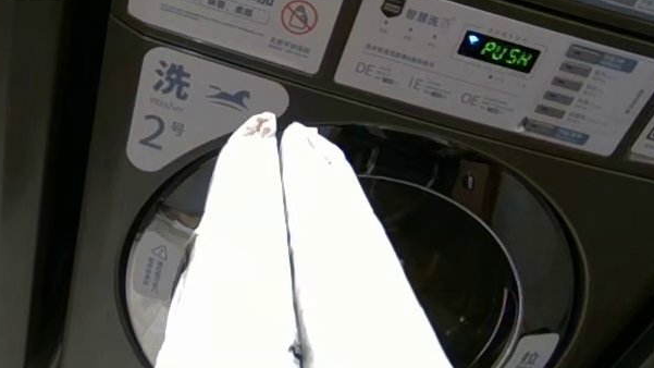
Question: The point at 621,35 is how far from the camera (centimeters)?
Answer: Around 67.2 cm.

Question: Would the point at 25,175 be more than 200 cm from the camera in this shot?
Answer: no

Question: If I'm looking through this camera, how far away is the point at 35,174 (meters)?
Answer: The depth is 0.818 m.

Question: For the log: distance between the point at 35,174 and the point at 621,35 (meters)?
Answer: My estimate is 0.631 m.

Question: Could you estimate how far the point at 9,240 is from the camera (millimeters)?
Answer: The camera is 861 mm from the point at 9,240.

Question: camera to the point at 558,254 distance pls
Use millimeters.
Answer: Looks like 835 mm.

